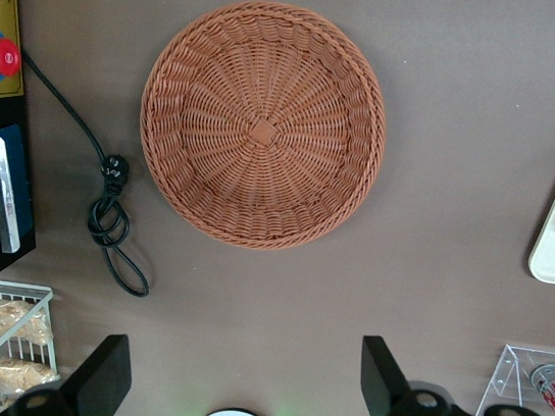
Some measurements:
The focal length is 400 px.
The basket at <262, 123> is how far from pixel <223, 202> in mm? -> 122
Distance of the basket at <262, 123> from the lens in mm? -> 503
Depth of pixel <223, 202> from the viewer in mm? -> 548
For pixel <77, 93> and pixel <7, 298>, which is farther from the camera? -> pixel <7, 298>
